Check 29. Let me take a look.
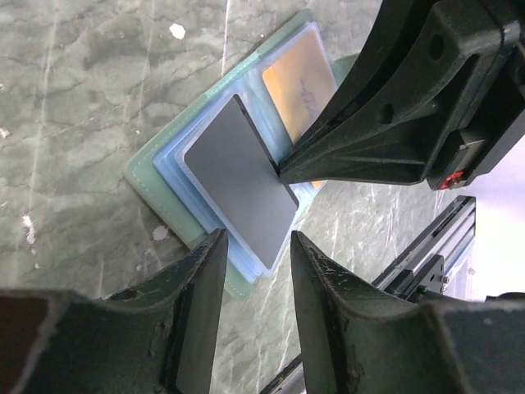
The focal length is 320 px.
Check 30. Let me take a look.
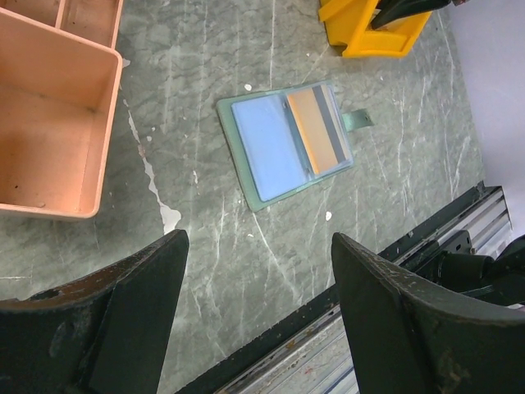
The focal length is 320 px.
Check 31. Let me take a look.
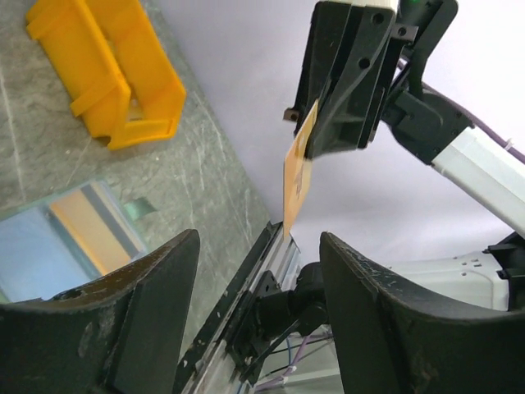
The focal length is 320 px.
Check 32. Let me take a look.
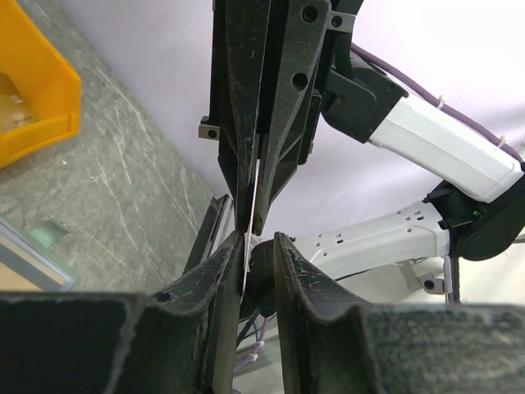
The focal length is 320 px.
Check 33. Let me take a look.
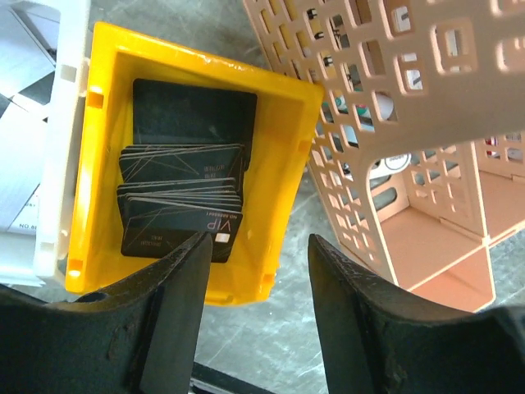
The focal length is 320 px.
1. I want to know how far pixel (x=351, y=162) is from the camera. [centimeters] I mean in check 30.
Around 36.3 cm.
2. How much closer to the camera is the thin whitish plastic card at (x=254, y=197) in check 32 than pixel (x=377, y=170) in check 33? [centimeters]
11.0 cm.
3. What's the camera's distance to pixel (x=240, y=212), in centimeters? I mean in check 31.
Around 61.0 cm.
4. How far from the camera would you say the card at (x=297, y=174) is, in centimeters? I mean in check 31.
Around 19.6 cm.
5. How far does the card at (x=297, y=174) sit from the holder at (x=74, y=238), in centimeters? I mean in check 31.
Around 21.6 cm.
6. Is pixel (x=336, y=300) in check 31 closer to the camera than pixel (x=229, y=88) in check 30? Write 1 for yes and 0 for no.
1
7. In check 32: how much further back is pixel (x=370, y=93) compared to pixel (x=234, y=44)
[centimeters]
Around 9.7 cm.
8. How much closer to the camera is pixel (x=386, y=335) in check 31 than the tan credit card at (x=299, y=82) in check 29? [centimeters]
12.1 cm.
